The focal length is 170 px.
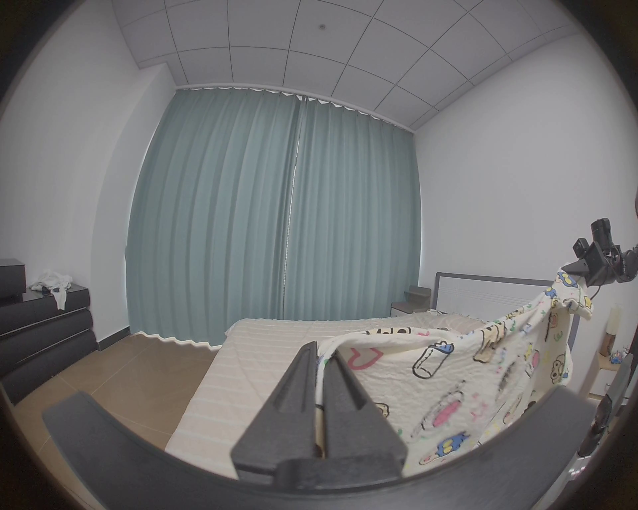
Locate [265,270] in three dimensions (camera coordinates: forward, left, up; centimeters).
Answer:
(152.0, 48.0, -14.0)

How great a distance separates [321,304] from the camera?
5.423 ft

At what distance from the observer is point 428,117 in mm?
1696

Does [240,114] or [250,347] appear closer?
[250,347]

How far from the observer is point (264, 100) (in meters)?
1.530

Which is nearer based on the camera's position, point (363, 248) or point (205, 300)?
point (205, 300)

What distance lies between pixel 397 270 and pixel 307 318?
1.185m

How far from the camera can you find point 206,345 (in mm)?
1387

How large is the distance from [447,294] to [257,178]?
226.5 cm

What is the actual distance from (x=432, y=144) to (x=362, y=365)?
2694 mm

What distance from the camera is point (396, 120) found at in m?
1.918

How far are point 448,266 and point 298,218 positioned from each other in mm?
1665

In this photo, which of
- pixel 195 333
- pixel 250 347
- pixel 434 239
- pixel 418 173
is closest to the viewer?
pixel 250 347

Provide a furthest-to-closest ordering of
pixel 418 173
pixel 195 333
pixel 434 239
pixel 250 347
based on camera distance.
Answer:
1. pixel 418 173
2. pixel 434 239
3. pixel 195 333
4. pixel 250 347

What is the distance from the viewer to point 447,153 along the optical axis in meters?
1.553

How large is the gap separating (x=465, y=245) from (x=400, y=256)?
29.13 inches

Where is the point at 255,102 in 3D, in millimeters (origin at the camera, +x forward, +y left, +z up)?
(1502, 719, 1756)

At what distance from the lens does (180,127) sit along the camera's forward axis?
1.288 m

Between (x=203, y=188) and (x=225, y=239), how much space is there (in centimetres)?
55.5

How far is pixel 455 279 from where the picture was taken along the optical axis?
1467 millimetres

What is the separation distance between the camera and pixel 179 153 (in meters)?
1.303

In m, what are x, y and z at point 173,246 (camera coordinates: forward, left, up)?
(1.321, 1.353, 0.073)

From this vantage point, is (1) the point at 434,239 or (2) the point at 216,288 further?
(1) the point at 434,239
